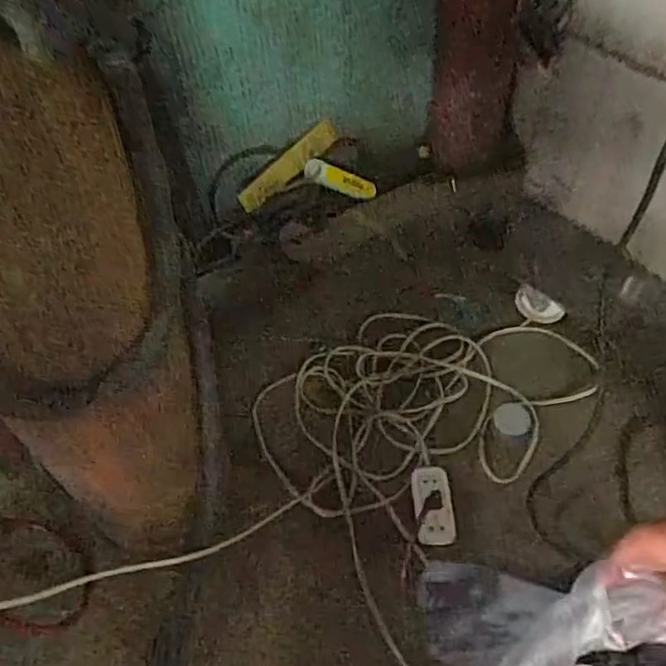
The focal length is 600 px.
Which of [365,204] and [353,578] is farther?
[365,204]

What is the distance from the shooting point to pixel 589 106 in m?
0.75

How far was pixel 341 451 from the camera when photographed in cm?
101.0

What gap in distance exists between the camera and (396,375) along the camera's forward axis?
3.586ft

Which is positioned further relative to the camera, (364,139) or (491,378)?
(364,139)

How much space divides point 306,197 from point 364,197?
0.17 meters

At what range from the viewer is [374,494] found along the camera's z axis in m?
0.97

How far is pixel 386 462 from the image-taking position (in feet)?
3.29

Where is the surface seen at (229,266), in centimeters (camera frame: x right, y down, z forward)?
(-23.0, -14.9, 135.0)

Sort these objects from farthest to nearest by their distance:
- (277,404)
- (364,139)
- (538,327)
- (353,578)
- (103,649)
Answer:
(364,139), (538,327), (277,404), (353,578), (103,649)

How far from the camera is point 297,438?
3.391 feet

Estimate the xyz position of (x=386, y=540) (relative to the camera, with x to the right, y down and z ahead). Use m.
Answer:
(0.082, 0.317, 0.924)

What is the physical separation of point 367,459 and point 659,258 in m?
0.53

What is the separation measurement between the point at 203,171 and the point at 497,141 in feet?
2.61

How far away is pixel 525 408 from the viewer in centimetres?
107.0

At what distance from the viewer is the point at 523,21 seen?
125.3 cm

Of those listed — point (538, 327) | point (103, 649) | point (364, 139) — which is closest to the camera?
point (103, 649)

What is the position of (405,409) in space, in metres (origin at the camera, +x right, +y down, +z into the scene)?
(0.127, 0.135, 1.063)

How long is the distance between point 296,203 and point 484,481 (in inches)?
28.26

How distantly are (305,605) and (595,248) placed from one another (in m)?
0.69

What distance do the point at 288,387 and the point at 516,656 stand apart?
68.1cm

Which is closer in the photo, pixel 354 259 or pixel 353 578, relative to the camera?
pixel 353 578

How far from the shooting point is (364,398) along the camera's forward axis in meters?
1.06
